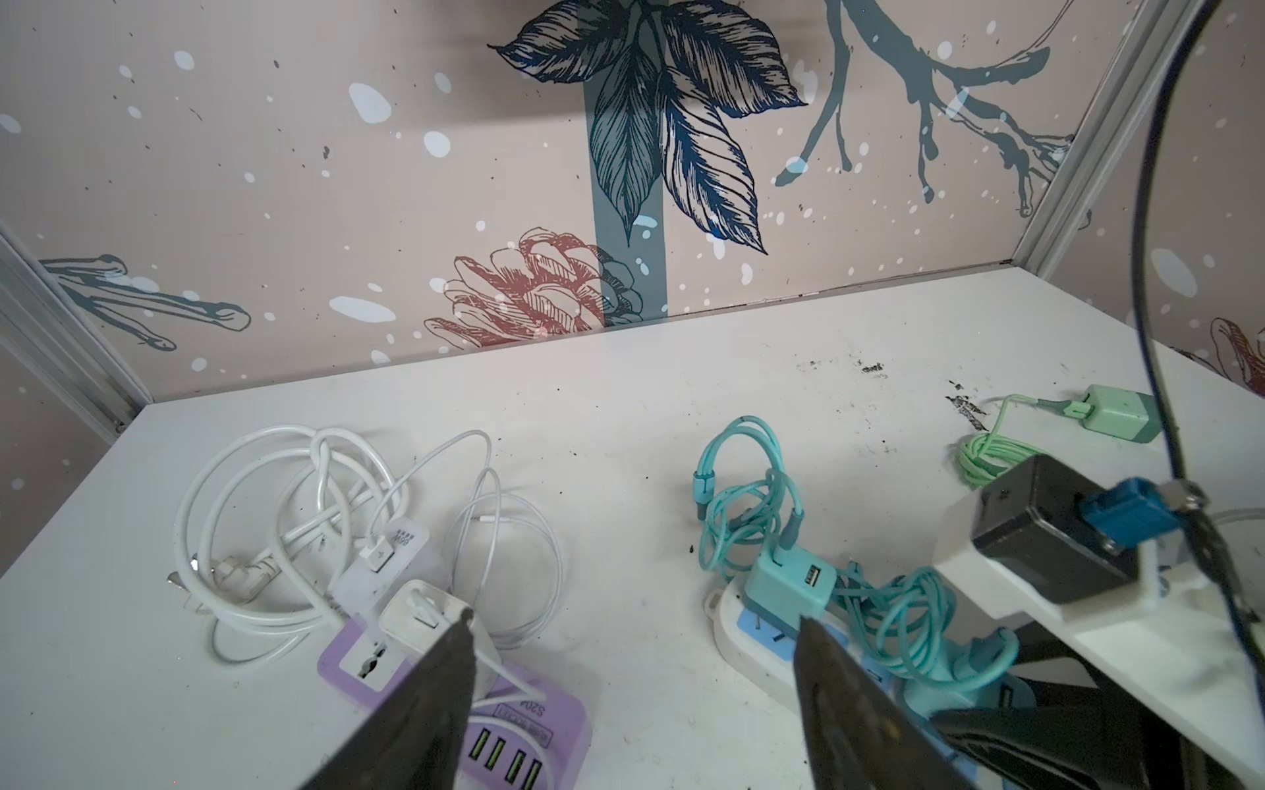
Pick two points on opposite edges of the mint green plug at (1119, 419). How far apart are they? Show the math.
Actual span ≈ 4.2 cm
Opposite edges: (1116, 436), (1126, 390)
Span in the image = sqrt((1126 - 1116)^2 + (436 - 390)^2) = 47 px
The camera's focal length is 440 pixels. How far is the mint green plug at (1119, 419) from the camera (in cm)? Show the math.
Depth = focal length * actual span / span in the image = 440 * 4.2 / 47 = 39.3 cm
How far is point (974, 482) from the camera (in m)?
0.362
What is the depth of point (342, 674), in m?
0.252
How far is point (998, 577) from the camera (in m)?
0.149
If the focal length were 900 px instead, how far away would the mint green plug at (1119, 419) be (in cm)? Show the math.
Depth = focal length * actual span / span in the image = 900 * 4.2 / 47 = 80.4 cm
